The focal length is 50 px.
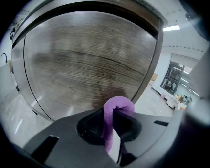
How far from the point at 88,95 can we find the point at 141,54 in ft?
0.41

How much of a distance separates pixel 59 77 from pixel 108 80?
9.1 centimetres

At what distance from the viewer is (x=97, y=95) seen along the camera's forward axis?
0.10 metres

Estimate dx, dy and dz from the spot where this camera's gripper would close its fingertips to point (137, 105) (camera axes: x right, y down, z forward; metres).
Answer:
(0.645, 0.394, 0.765)

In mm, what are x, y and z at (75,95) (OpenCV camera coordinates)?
(-64, 25, 95)

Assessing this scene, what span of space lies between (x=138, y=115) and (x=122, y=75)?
0.07m

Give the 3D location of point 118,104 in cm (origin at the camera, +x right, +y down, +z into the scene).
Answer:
(2.4, 3.8, 8.6)

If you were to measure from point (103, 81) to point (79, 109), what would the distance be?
11.8cm

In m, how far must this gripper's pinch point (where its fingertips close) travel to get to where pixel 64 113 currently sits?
0.16

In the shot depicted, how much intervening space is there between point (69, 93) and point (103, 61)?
0.10m

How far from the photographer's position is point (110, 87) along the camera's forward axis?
3.55 inches

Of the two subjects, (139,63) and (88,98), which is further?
(88,98)

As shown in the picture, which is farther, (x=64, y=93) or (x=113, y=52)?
(x=64, y=93)

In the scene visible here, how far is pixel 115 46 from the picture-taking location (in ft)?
0.20

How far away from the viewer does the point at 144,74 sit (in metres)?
0.08

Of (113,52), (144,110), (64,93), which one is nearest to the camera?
(113,52)

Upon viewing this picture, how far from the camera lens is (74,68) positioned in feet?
0.23

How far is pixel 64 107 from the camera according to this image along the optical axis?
0.376ft

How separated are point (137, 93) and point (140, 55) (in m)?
0.08

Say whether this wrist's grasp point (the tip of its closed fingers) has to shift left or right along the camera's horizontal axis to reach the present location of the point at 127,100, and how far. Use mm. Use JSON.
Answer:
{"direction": "right", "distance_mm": 34}

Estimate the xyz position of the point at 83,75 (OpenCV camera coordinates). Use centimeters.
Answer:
(-3.6, -1.3, 7.6)

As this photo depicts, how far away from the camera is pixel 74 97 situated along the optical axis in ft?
0.32

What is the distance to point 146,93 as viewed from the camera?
1515 millimetres

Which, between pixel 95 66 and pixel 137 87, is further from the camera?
pixel 137 87

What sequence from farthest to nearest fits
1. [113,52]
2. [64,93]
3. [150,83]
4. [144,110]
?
[150,83]
[144,110]
[64,93]
[113,52]

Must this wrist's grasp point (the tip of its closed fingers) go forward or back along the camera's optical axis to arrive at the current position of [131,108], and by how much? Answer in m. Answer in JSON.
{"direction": "back", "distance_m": 0.023}

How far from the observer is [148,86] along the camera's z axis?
2.39 meters
